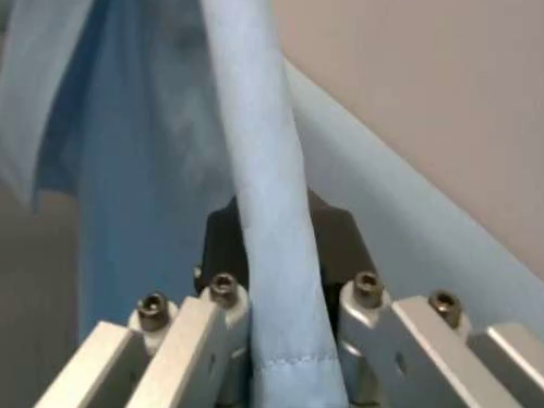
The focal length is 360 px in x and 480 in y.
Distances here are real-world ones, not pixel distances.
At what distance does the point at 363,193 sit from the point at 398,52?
0.21 meters

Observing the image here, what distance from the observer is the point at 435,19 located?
2.089ft

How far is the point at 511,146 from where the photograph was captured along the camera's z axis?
575 millimetres

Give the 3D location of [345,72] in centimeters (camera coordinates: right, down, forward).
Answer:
(15.5, -21.2, 78.2)

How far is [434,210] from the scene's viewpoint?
0.64m

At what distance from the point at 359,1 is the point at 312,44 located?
12.9 centimetres

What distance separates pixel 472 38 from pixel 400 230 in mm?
257

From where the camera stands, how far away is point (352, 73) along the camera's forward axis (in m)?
0.77

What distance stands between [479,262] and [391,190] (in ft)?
0.54

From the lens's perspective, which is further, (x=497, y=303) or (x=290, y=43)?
(x=290, y=43)

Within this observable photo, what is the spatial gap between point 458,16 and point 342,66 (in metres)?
0.23

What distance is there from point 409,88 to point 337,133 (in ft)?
0.49

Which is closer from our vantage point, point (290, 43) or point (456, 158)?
point (456, 158)

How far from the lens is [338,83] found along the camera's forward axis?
0.80m

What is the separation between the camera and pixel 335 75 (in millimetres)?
801

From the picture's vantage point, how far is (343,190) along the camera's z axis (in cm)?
72.5

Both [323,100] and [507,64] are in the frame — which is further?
[323,100]

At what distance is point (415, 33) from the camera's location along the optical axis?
0.66m

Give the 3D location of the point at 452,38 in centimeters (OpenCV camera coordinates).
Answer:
(30.1, -20.7, 62.0)

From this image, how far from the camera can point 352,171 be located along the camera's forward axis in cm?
71.5

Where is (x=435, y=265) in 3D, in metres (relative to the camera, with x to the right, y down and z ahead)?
(0.261, 0.074, 0.591)
